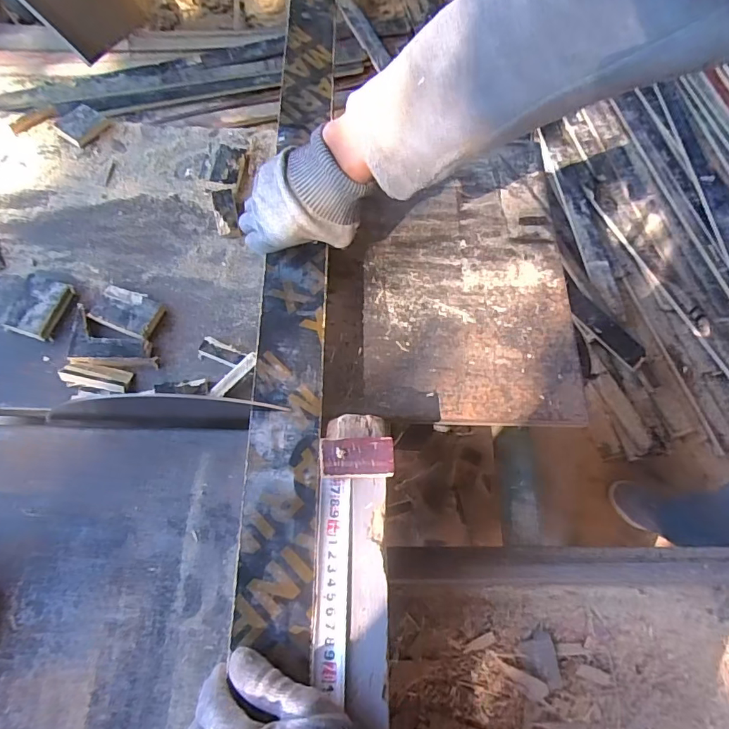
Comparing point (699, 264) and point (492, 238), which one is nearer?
point (492, 238)

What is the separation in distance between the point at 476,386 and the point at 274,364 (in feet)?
0.70

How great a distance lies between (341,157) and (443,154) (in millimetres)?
93

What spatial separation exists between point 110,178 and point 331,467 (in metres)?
0.44

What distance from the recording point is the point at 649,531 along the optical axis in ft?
3.72

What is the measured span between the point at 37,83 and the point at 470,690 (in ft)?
5.74

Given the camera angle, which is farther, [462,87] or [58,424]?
[58,424]

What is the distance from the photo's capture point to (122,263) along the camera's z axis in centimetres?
52.3

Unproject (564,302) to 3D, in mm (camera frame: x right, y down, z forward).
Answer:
(231, -71, 548)

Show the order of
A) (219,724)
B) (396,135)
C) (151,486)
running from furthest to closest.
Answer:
1. (151,486)
2. (396,135)
3. (219,724)

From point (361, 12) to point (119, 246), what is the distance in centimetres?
169.9

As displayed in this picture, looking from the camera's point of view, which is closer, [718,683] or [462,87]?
[462,87]

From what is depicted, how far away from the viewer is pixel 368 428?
0.42m

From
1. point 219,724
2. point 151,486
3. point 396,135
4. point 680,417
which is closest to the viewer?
point 219,724

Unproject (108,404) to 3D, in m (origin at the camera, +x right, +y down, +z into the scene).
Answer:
(-0.245, 0.038, 0.455)

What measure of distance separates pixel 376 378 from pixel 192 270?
0.24 meters

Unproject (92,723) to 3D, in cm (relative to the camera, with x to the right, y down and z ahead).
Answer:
(-21.2, 27.9, 37.0)

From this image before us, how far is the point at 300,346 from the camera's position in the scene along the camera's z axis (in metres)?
0.45

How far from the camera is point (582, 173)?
5.133ft

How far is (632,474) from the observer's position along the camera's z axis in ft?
3.91

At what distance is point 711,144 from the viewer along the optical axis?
1641 millimetres

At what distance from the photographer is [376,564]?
37.5cm

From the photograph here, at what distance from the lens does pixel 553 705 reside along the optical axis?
1.497 feet
